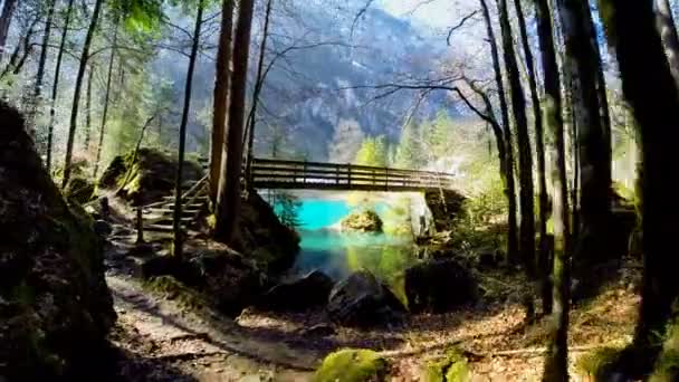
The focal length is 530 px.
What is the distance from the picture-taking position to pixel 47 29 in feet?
42.8

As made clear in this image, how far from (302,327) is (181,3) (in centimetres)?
547

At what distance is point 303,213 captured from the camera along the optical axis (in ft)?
160

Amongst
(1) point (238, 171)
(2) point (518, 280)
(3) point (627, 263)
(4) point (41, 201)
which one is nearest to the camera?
(4) point (41, 201)

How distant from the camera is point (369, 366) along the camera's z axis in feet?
15.3

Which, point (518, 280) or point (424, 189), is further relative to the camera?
point (424, 189)

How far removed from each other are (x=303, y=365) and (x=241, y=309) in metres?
3.82

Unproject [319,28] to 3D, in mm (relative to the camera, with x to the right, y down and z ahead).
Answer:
(-477, -3966, 13008)

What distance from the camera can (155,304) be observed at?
7.77m

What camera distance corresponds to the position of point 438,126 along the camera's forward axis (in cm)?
4612

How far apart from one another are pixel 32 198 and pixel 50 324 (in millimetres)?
1298

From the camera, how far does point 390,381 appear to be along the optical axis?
184 inches

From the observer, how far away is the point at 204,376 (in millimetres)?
5430

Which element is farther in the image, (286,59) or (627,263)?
(286,59)

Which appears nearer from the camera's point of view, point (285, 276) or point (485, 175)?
point (285, 276)

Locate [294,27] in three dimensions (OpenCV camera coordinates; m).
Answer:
(-1.22, -4.41, 14.38)

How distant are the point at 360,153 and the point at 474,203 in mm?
42177

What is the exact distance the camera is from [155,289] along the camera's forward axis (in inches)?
327

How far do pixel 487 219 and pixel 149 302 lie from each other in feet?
36.4

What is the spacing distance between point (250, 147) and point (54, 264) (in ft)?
36.8

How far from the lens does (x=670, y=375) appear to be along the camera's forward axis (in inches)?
110

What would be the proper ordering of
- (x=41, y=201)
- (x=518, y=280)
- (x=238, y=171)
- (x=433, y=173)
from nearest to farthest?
(x=41, y=201)
(x=518, y=280)
(x=238, y=171)
(x=433, y=173)

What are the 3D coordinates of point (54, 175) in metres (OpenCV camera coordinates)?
(-7.53, -0.40, 14.06)
